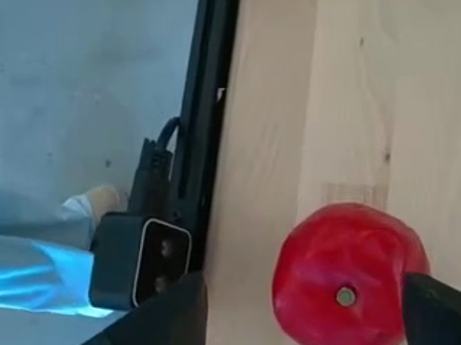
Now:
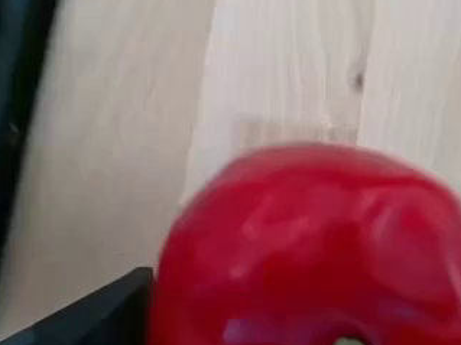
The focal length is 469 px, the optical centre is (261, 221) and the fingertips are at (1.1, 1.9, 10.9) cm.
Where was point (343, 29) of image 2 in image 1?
[376, 130]
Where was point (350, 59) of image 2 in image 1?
[381, 147]
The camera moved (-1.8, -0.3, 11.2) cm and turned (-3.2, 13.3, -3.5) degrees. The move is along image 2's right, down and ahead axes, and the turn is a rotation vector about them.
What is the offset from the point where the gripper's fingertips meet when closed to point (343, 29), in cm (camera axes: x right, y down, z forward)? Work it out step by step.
Match in image 1: (376, 130)
Lens distortion: small
Without the rotation = (376, 130) rotated by (3.2, -13.3, 3.5) degrees = (272, 109)
Shift in y = 109 - 29 = 80 px
Pixels from centre = 109 - 221 = -112 px
Depth = (focal length · move down - pixels from centre · move ahead) / shift = (469 · (-0.3) - (-112) · 11.2) / 80 = (-140.7 - (-1254.4)) / 80 = 1113.7 / 80 = 13.9 cm
Right of the camera = (x - centre x) · depth / focal length = (343 - 261) · 13.9 / 469 = 2.4 cm
Down from the camera = (y - centre y) · depth / focal length = (29 - 221) · 13.9 / 469 = -5.7 cm
Offset = (right, down, depth) - fingertips = (2.4, -5.7, 13.9) - (1.1, 1.9, 10.9) = (1.3, -7.6, 3.0) cm
Between the fingers? no
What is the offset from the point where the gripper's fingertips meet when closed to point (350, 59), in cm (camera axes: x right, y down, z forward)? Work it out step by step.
Match in image 1: (381, 147)
Lens distortion: small
Without the rotation = (381, 147) rotated by (3.2, -13.3, 3.5) degrees = (275, 127)
Shift in x = 275 - 350 = -75 px
Pixels from centre = 275 - 261 = 14 px
Depth = (focal length · move right - pixels from centre · move ahead) / shift = (469 · (-1.8) - 14 · 11.2) / (-75) = (-844.2 - 156.8) / (-75) = -1001 / (-75) = 13.3 cm
Right of the camera = (x - centre x) · depth / focal length = (350 - 261) · 13.3 / 469 = 2.5 cm
Down from the camera = (y - centre y) · depth / focal length = (59 - 221) · 13.3 / 469 = -4.6 cm
Offset = (right, down, depth) - fingertips = (2.5, -4.6, 13.3) - (1.1, 1.9, 10.9) = (1.4, -6.5, 2.4) cm
Between the fingers? no
